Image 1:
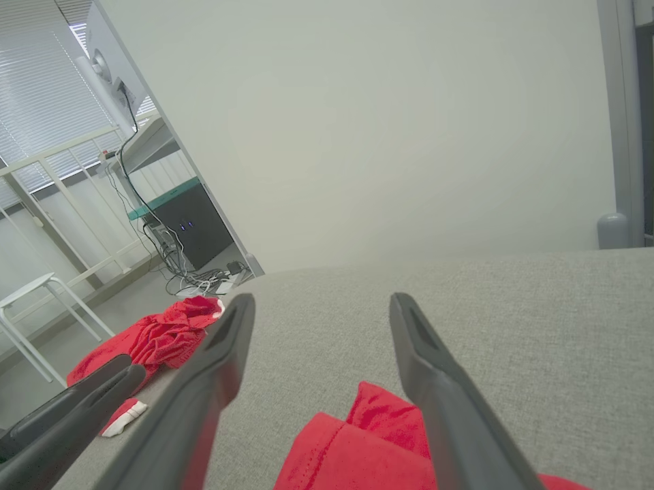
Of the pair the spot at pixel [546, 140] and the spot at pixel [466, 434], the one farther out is the spot at pixel [546, 140].
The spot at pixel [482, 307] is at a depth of 27.1 centimeters.
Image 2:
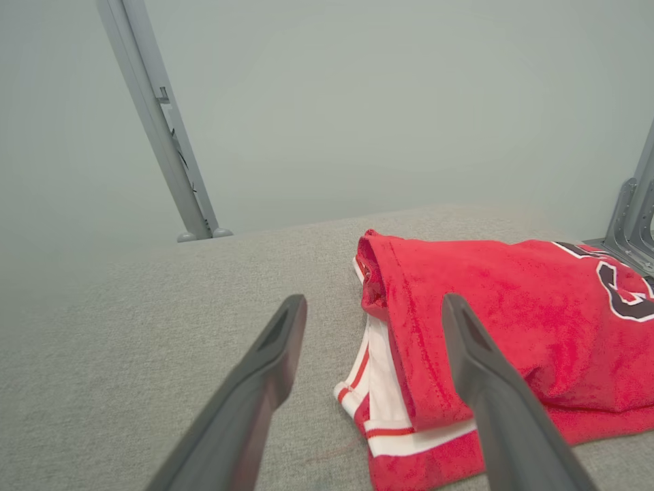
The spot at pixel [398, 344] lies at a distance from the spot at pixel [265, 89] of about 57.5 centimeters.
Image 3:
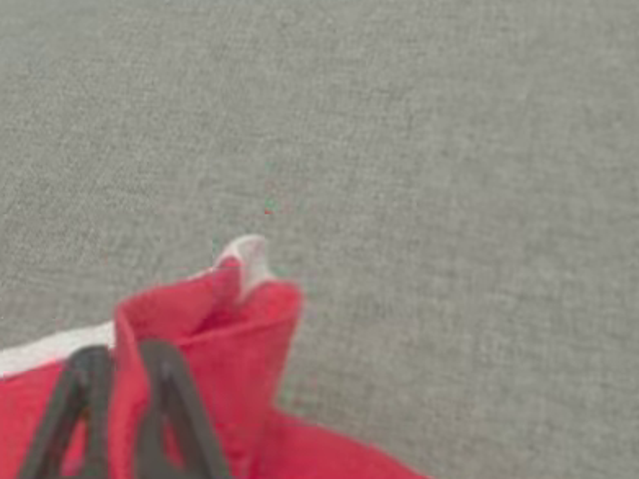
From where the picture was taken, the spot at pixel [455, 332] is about 18.1 centimeters away.
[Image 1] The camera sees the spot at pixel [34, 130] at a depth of 269.2 centimeters.
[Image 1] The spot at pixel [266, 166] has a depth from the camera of 89.6 centimeters.
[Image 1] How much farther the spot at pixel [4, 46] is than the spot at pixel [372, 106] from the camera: 190.0 centimeters.
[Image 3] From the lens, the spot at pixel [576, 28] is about 25.5 centimeters away.
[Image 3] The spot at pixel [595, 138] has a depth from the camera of 22.0 centimeters.
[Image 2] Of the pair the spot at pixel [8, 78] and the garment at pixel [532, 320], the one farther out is the spot at pixel [8, 78].
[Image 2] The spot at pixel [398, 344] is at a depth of 15.6 centimeters.
